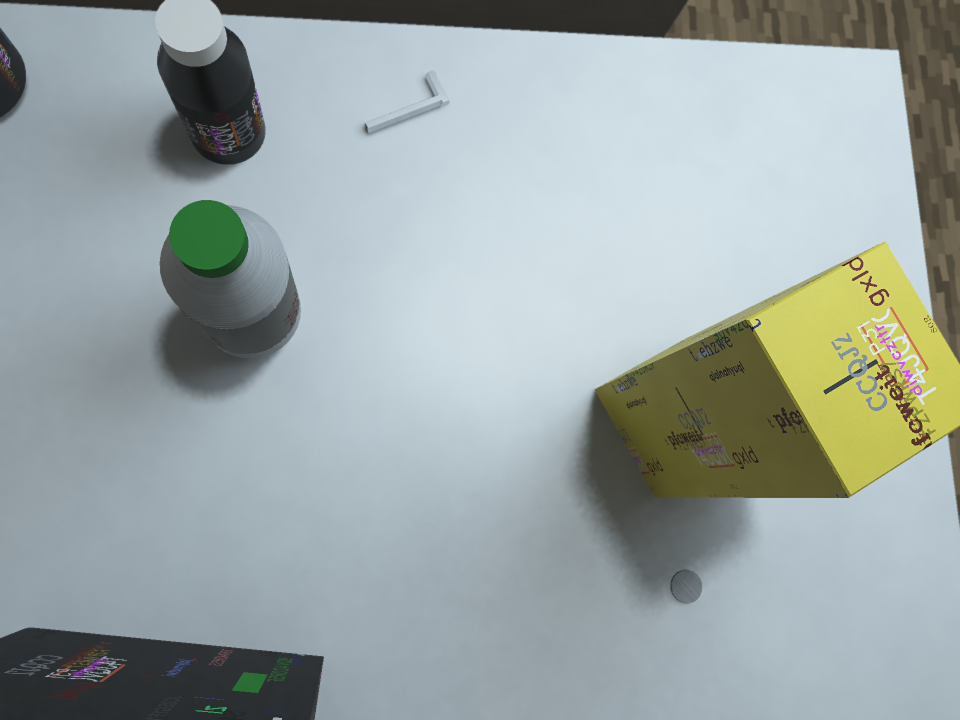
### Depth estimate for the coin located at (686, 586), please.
0.476 m

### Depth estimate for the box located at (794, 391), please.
0.295 m

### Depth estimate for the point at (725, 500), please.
0.490 m

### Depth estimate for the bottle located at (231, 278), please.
0.350 m

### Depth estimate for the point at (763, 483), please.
0.347 m

